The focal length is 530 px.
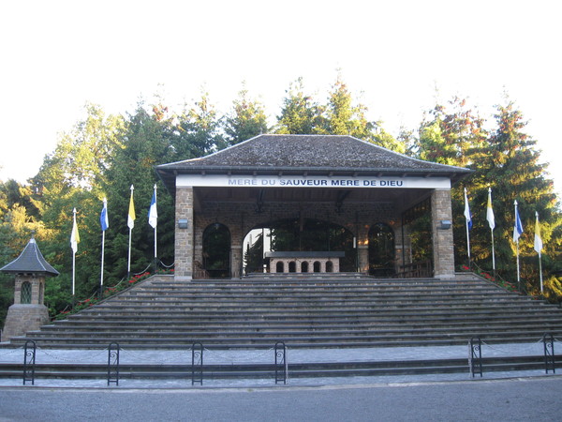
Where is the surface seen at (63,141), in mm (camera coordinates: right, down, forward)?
(-17882, -5730, 43438)

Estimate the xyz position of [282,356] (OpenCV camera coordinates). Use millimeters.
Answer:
(35, 3584, 13016)

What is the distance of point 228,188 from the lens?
2442 cm

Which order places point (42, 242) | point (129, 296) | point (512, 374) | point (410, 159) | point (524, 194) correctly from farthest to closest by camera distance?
point (42, 242) > point (524, 194) > point (410, 159) > point (129, 296) > point (512, 374)

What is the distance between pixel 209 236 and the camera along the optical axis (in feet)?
88.4

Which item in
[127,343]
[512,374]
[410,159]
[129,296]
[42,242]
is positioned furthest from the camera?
[42,242]

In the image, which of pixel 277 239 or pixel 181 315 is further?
pixel 277 239

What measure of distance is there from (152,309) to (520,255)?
19.6 m

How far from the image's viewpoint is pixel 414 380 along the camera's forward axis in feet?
36.0

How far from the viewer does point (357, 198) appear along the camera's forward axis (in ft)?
88.3

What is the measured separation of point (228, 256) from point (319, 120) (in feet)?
53.2

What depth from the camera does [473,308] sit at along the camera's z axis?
1788 cm

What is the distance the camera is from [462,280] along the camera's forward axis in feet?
66.8

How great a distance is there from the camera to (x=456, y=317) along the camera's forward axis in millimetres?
17078

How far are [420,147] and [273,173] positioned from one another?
24.7 metres

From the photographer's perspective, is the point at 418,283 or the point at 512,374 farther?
the point at 418,283

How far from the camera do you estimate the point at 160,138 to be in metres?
34.2

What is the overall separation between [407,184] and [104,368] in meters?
14.4

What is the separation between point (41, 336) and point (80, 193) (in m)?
24.9

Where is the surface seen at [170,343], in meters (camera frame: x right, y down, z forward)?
(-3.20, 3.82, 15.23)

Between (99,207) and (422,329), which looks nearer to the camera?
(422,329)

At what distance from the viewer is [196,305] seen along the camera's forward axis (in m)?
17.7

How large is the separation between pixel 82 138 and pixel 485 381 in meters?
40.1
